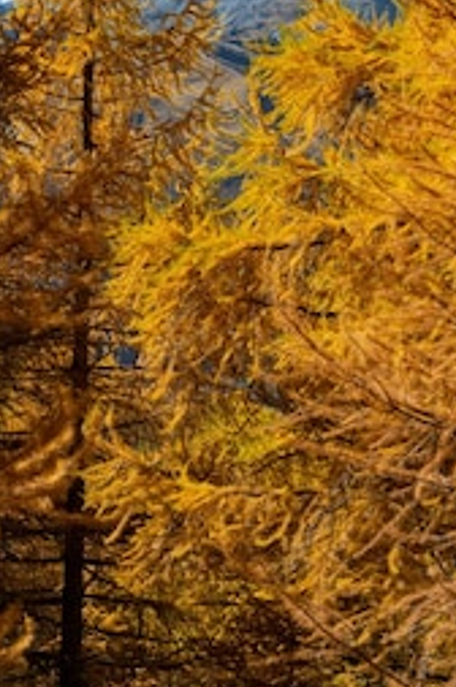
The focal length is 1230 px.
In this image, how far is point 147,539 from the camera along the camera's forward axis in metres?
8.77

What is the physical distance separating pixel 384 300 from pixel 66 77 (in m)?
6.32

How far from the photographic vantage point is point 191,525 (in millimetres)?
8316

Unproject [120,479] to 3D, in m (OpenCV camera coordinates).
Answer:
(-0.71, 0.89, 8.61)

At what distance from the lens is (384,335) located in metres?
6.21

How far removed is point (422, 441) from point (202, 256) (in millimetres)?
2792

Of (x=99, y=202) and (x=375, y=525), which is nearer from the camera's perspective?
(x=375, y=525)

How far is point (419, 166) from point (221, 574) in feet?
18.3

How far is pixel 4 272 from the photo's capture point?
7395mm

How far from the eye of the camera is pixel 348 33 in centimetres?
727

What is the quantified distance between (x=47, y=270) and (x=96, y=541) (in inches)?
180

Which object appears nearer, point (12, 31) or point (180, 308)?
point (180, 308)

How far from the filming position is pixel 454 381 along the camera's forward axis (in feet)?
16.3

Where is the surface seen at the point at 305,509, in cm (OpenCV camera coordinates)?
(50, 104, 804)

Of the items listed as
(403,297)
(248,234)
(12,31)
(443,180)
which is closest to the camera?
(443,180)

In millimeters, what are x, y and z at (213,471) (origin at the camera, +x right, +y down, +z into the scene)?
(-105, 963, 9766)

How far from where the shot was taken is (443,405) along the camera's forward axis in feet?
17.8

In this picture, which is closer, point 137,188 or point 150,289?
point 150,289

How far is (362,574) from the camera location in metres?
7.62

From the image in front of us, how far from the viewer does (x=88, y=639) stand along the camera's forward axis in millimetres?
15827

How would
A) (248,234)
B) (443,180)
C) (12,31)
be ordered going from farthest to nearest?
(12,31) → (248,234) → (443,180)

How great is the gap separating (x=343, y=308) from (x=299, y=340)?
2105mm

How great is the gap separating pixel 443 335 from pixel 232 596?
6.83m
